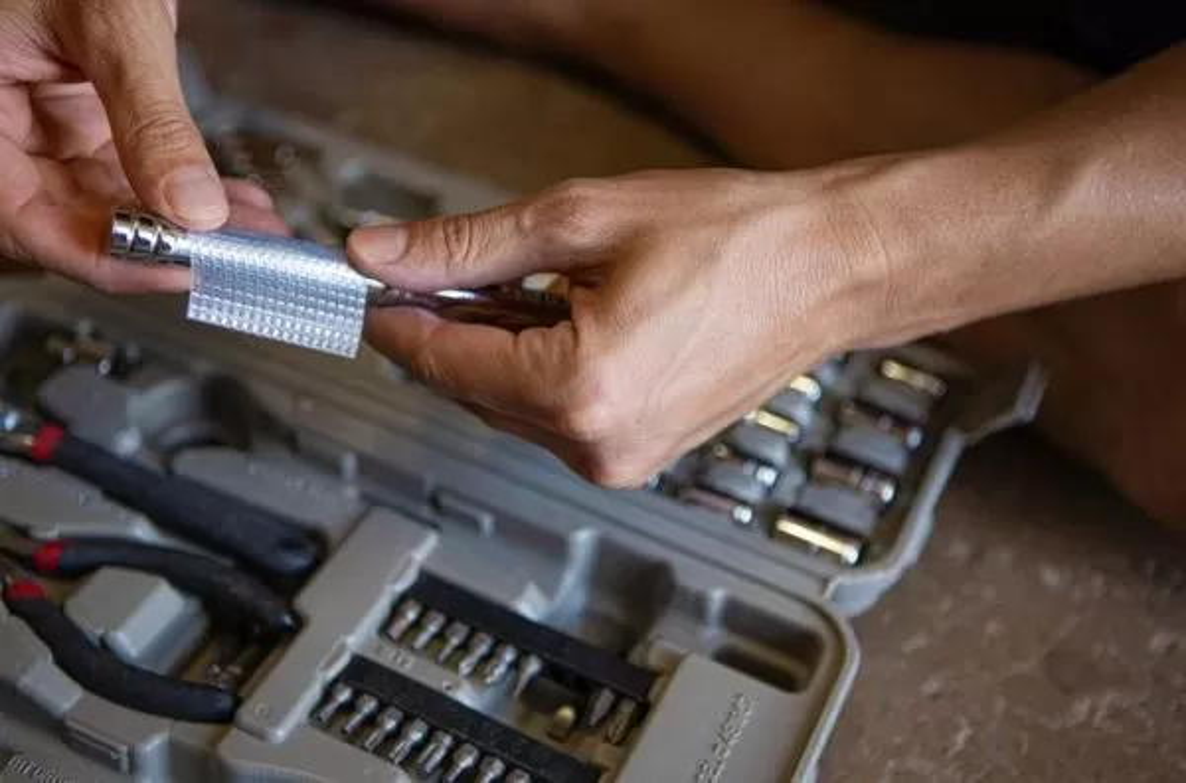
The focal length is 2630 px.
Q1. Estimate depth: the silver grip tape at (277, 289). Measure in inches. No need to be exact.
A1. 32 inches

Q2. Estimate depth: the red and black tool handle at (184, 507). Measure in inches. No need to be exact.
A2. 35 inches

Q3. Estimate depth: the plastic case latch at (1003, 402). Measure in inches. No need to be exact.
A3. 37 inches

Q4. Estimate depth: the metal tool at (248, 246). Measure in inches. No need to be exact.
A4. 31 inches

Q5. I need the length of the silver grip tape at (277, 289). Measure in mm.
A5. 55 millimetres

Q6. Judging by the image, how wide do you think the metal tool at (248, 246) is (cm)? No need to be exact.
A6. 2 centimetres

